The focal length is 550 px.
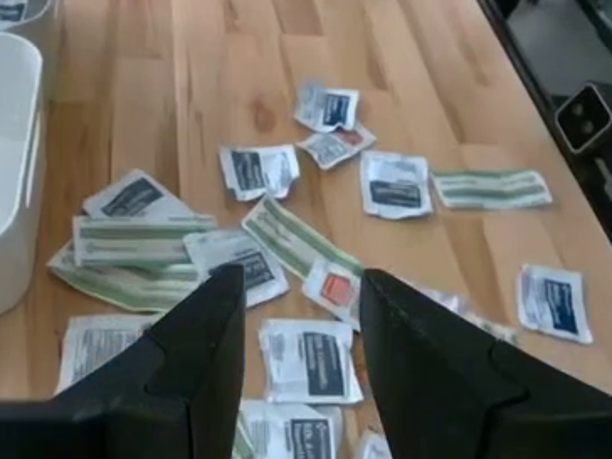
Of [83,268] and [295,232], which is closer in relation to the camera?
[83,268]

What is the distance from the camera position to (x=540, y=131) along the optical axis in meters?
0.474

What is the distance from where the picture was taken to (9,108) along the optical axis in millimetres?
310

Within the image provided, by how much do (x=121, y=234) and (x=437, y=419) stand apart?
269 mm

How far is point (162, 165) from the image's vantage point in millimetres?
355

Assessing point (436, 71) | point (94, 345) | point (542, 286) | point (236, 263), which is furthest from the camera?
point (436, 71)

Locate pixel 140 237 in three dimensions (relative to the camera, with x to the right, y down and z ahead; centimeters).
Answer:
(-9.8, 0.5, 31.5)

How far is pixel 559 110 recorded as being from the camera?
48.0cm

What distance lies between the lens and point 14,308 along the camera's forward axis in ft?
0.920

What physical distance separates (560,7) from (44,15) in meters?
2.591

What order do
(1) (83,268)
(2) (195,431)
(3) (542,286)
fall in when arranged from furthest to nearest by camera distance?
(3) (542,286)
(1) (83,268)
(2) (195,431)

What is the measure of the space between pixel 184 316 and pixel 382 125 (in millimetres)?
369

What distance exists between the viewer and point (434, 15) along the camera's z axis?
53.3 centimetres

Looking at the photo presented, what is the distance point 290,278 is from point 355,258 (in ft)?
0.155

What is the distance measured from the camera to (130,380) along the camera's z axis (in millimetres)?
62

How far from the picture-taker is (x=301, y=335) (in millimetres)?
314

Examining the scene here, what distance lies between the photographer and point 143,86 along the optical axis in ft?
1.280

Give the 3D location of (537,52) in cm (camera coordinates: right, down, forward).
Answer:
(89.5, -68.8, 215.6)

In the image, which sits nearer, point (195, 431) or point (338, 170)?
point (195, 431)

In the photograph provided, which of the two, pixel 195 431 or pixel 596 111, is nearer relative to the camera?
pixel 195 431

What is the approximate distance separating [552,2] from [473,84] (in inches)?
90.63

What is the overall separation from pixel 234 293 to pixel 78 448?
0.192 feet

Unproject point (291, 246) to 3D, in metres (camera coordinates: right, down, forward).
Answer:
(-0.010, 0.010, 0.343)
